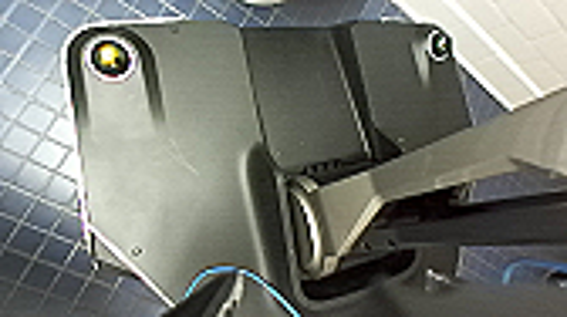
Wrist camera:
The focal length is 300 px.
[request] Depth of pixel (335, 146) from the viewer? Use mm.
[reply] About 487 millimeters.
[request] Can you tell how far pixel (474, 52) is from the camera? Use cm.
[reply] About 96.2 centimeters.
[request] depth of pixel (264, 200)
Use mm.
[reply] About 390 millimeters.
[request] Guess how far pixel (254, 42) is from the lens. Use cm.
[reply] About 48.8 centimeters.
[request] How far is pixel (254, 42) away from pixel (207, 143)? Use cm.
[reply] About 20.2 centimeters.
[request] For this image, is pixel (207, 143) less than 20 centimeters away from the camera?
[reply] No.
